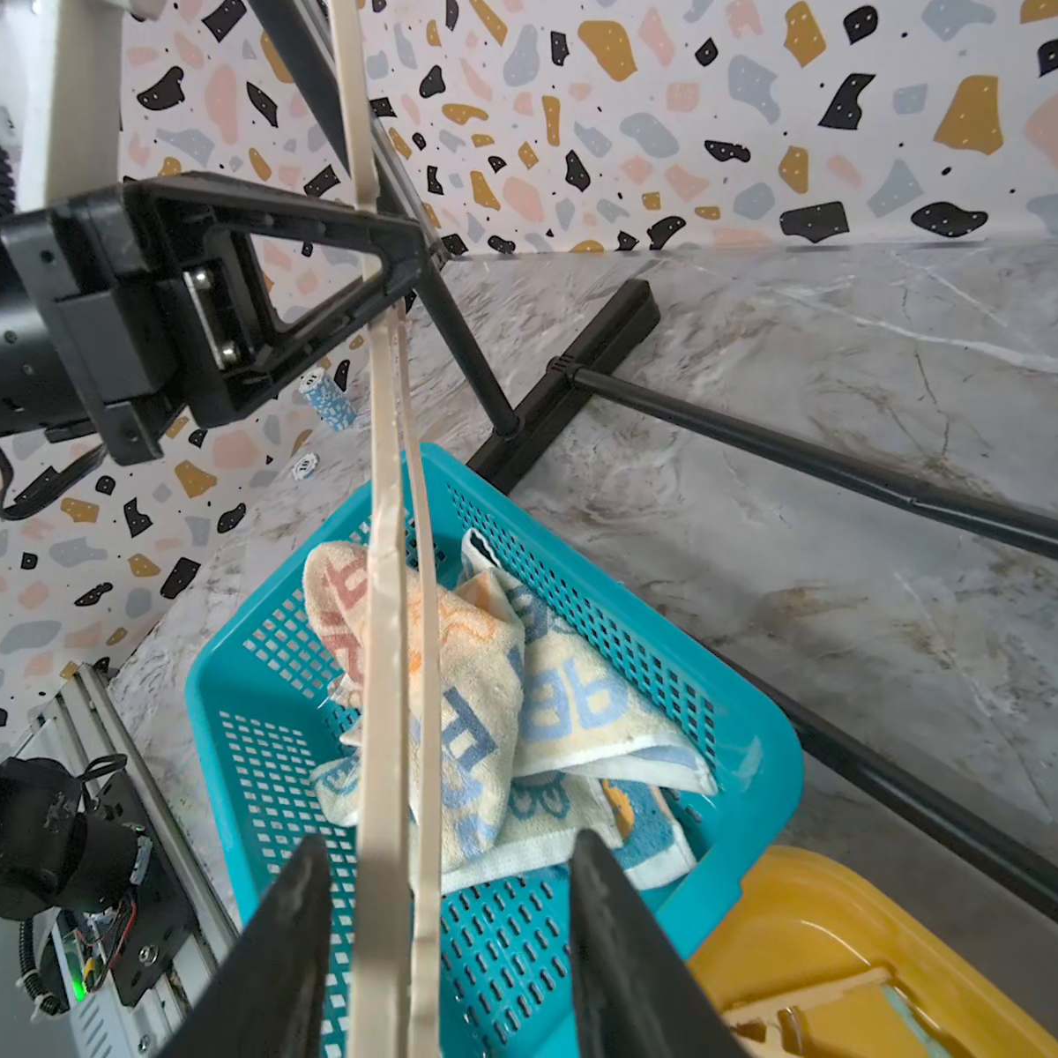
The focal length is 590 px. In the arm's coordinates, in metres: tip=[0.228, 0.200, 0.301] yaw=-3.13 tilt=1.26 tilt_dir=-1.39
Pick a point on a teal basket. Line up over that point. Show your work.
Teal basket: at (271, 725)
Where the gripper would land: (729, 1039)
Error right in the picture ≈ -0.284 m
Error up in the picture ≈ 0.186 m
Picture right, in the arm's axes = (cos(yaw), sin(yaw)) = (cos(-3.13), sin(-3.13)) = (-1.000, -0.012)
Picture up, in the arm's axes = (-sin(yaw), cos(yaw)) = (0.012, -1.000)
Move = error right * picture right + error up * picture up = -0.284 * (-1.000, -0.012) + 0.186 * (0.012, -1.000) = (0.286, -0.183) m
Target = tip + move = (0.228, 0.200) + (0.286, -0.183) = (0.514, 0.017) m
Length of the move = sqrt(0.286^2 + (-0.183)^2) = 0.340 m
Lined up before moving (within 0.02 m)? 0.340 >= 0.02, so no
